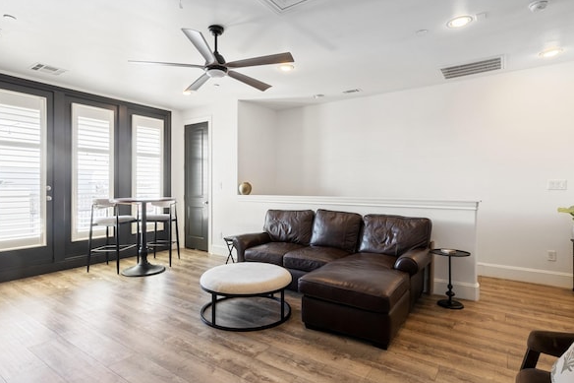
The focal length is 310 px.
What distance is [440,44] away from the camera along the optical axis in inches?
127

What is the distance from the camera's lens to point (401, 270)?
9.38ft

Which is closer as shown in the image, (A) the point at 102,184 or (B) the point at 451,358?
(B) the point at 451,358

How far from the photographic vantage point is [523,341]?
2506 millimetres

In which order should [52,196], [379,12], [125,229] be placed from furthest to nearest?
[125,229], [52,196], [379,12]

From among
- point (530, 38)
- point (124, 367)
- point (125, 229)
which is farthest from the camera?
point (125, 229)

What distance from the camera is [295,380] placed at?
196 cm

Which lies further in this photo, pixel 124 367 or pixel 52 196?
pixel 52 196

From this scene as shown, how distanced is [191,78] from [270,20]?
1.89m

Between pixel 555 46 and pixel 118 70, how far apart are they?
4.93 meters

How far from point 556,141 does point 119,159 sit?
20.1ft

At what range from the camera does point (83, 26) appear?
2.75 meters

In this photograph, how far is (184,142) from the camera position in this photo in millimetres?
5976

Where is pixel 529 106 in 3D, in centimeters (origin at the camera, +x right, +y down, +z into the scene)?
(304, -106, 401)

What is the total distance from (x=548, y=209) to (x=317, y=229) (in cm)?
284

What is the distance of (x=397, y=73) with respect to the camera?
13.4 feet

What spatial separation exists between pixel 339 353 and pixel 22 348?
7.85ft

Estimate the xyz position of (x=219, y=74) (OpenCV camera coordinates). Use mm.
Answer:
(-614, -1061, 2805)

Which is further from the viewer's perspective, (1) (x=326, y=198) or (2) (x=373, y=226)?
(1) (x=326, y=198)

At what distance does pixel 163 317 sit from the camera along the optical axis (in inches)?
112

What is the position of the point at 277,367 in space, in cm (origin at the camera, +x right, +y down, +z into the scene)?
(-7, 119, 209)

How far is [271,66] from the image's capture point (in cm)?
378

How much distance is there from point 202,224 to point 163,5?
12.8ft
